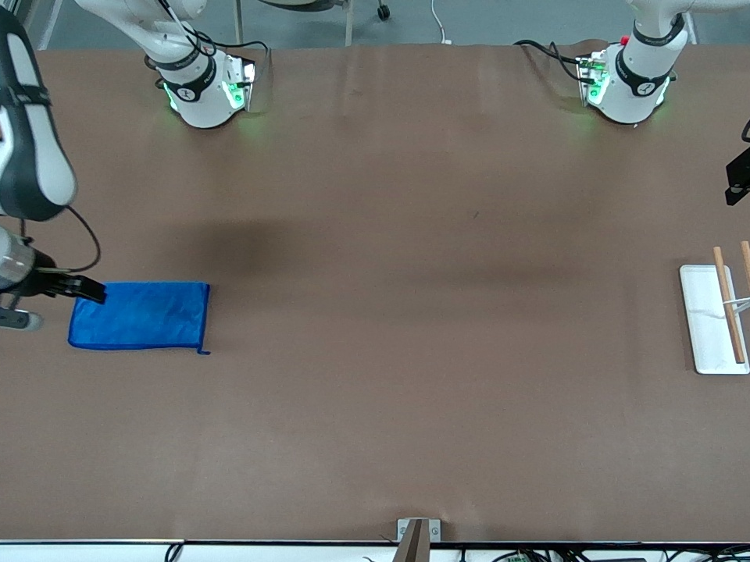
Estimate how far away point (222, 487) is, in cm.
100.0
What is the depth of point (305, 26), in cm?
250.7
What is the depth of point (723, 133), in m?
1.274
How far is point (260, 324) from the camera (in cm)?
112.2
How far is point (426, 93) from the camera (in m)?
1.317
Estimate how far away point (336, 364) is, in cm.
108.5
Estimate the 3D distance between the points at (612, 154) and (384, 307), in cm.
67.8
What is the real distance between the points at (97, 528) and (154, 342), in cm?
36.8
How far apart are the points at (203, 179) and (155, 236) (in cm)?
18.2
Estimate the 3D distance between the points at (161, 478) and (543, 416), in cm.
77.3
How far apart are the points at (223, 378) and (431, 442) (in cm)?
45.9
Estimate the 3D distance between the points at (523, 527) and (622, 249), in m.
0.635
